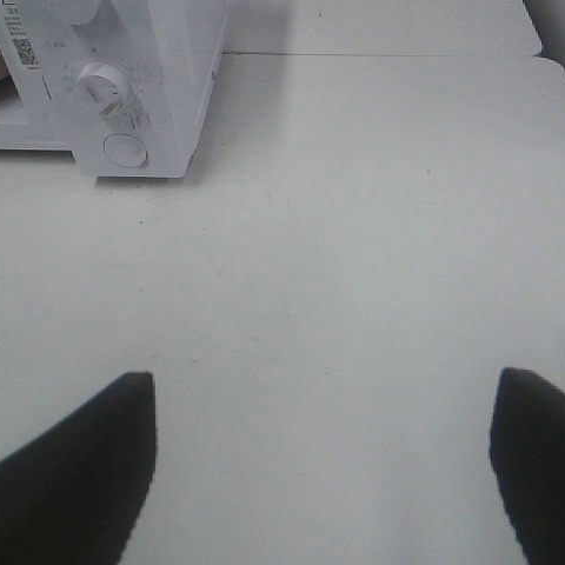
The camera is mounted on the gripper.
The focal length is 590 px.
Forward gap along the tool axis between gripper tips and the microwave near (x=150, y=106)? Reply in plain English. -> For the fingertips to be even with the microwave near (x=150, y=106), the arm must advance 38.4 cm.
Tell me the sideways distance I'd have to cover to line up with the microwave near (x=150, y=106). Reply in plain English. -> To line the gripper up with the microwave near (x=150, y=106), it needs to move 13.1 cm left.
